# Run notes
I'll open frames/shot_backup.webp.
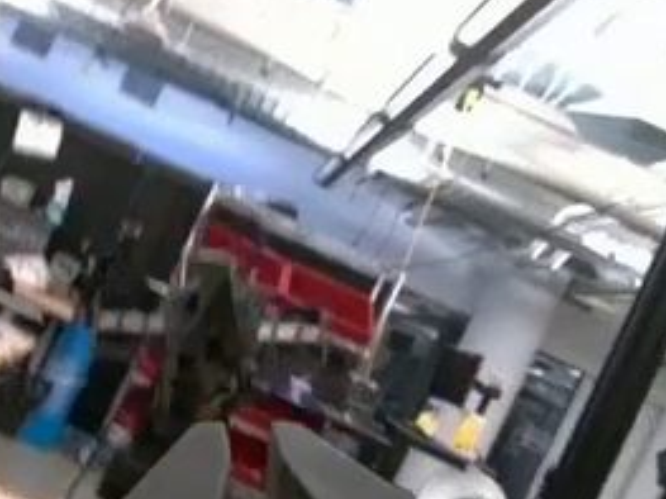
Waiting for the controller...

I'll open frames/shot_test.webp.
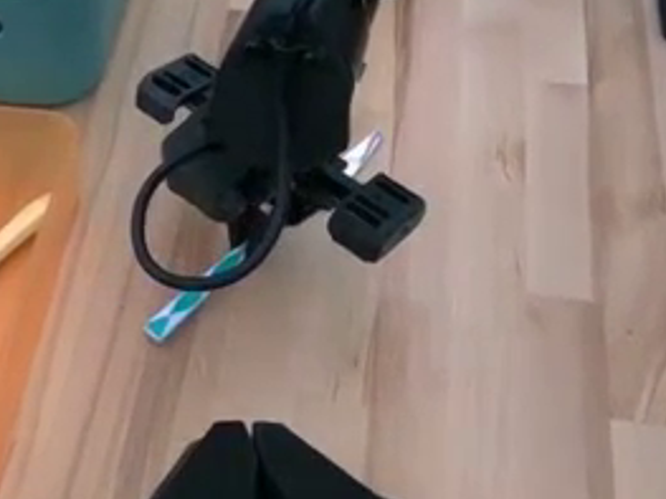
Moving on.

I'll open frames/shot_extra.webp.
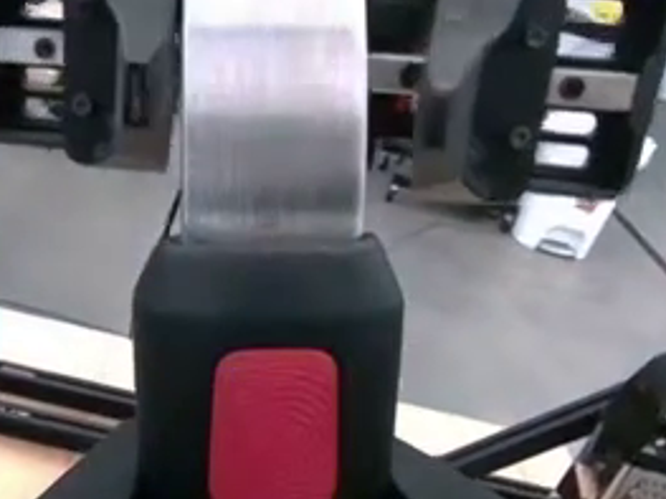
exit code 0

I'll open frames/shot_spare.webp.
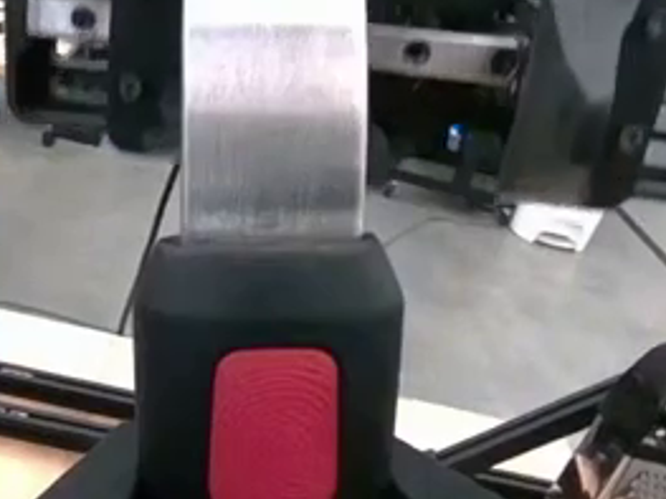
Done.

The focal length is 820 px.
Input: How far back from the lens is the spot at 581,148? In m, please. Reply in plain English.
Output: Roughly 0.19 m.
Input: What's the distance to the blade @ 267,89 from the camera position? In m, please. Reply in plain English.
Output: The blade @ 267,89 sits about 0.08 m away.
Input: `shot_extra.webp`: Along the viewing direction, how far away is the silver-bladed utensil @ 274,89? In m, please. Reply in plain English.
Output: Its depth is about 0.08 m.
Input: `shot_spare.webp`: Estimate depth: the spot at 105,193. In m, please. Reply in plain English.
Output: It's 3.17 m away.
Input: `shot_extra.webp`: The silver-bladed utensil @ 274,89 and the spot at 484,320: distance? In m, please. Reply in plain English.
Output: Roughly 3.16 m.
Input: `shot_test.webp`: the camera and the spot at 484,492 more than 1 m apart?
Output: nope
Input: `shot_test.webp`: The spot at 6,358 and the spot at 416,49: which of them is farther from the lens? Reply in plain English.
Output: I think the spot at 416,49.
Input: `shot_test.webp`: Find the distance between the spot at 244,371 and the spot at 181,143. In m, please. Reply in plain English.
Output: 0.15 m or so.
